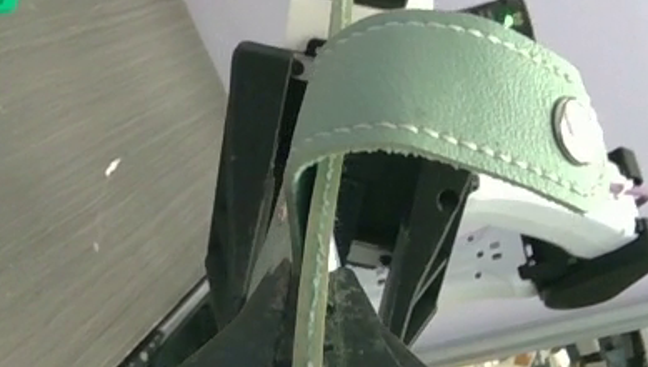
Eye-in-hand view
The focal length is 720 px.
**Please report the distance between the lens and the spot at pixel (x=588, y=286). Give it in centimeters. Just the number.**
56.8

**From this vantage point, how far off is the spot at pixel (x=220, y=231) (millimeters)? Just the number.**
286

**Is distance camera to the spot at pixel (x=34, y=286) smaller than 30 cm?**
Nope.

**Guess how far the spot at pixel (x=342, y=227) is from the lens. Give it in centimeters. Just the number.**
30.1

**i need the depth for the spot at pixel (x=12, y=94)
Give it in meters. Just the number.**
0.615

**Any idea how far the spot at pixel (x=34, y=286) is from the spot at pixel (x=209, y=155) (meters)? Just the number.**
0.332

